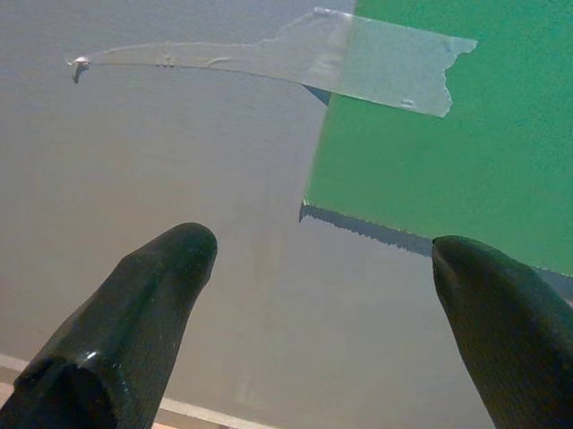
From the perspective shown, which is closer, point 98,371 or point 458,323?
point 98,371

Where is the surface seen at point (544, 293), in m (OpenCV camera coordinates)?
(0.049, 0.016, 0.068)

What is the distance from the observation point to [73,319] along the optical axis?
63 millimetres

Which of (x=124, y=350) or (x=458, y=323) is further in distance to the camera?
(x=458, y=323)

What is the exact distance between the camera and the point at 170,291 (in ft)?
0.245

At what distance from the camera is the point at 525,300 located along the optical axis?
0.067 m

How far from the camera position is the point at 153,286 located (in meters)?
0.069

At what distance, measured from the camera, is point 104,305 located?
0.209 ft

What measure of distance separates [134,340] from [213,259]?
0.043 metres

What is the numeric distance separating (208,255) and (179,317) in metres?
0.020

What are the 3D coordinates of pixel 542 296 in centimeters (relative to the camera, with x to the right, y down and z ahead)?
(4.7, 1.6, 6.7)

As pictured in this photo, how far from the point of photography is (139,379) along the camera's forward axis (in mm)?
65

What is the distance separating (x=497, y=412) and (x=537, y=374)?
0.016 meters

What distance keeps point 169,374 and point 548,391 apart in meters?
0.072

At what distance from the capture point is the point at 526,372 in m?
0.063

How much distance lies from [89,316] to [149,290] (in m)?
0.011

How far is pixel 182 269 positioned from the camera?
79mm

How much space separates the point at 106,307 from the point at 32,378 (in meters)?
0.014

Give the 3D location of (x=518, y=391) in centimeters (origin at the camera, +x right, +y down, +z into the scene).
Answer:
(4.1, 3.2, 6.5)

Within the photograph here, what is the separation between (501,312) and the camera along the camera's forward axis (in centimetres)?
7.1
